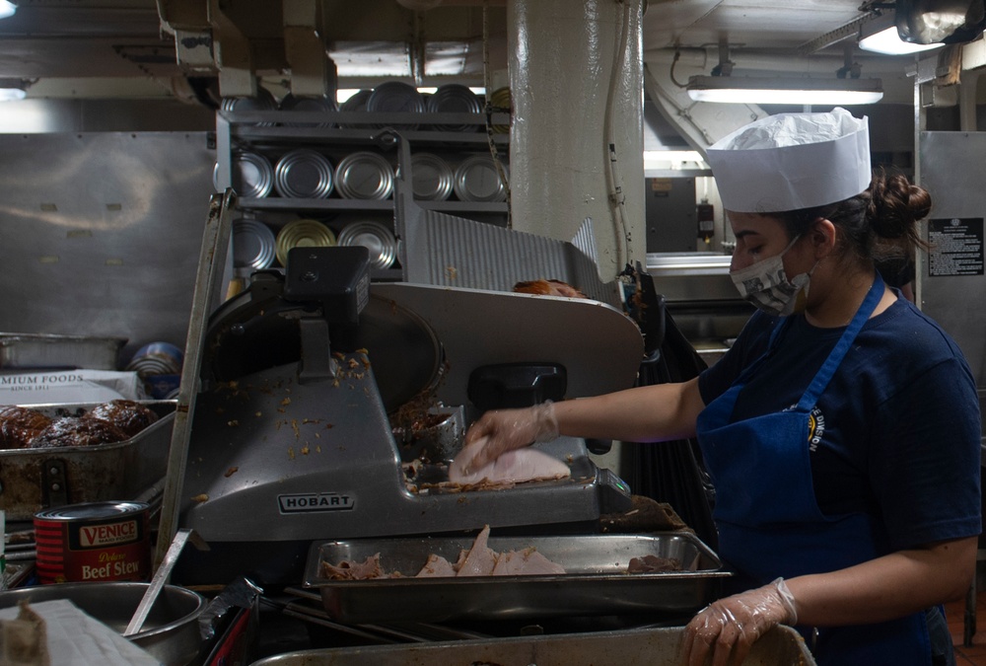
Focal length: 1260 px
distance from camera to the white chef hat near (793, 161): 1.7 meters
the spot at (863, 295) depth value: 1.7 meters
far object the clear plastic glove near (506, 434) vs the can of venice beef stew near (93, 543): the clear plastic glove
